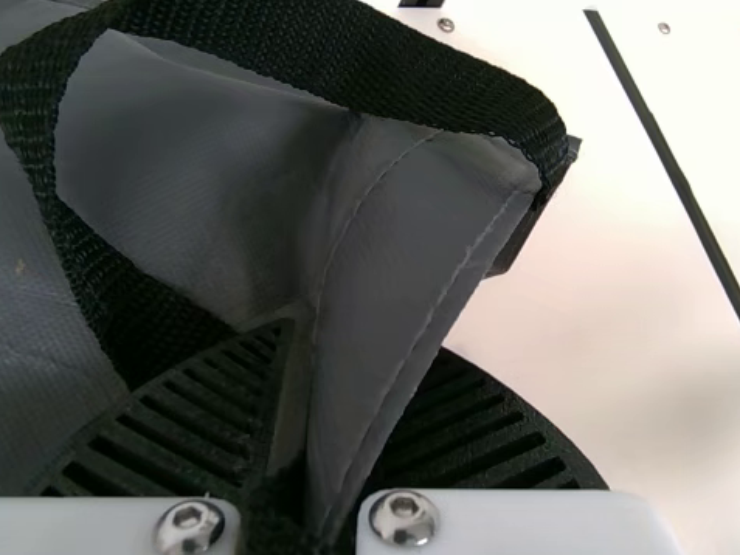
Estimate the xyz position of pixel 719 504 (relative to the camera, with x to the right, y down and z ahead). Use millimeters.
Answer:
(236, 154, 402)

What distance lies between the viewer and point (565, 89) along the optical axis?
51.0 centimetres

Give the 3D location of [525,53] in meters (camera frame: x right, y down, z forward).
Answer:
(0.131, -0.189, 0.509)

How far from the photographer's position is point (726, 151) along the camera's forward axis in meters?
0.55

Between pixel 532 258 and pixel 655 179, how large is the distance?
16.3 cm

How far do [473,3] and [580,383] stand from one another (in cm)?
32.2

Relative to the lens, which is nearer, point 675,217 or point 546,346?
point 546,346

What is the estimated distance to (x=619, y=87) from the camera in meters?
0.54

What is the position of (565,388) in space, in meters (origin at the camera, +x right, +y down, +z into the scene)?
(0.129, 0.073, 0.396)

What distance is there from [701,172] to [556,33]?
178 mm

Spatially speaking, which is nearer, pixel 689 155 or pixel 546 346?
pixel 546 346

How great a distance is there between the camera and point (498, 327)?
39.6cm

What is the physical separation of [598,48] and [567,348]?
30.0 cm

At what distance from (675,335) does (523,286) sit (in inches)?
5.18

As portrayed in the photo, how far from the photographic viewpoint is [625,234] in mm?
469

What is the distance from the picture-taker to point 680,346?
444mm

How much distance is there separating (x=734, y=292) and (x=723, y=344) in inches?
2.10

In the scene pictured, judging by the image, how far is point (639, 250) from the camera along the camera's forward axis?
46.8 cm

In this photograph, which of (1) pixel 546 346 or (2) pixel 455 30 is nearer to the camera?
(1) pixel 546 346

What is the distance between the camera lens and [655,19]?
0.59 metres

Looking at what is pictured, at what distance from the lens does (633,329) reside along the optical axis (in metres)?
0.43
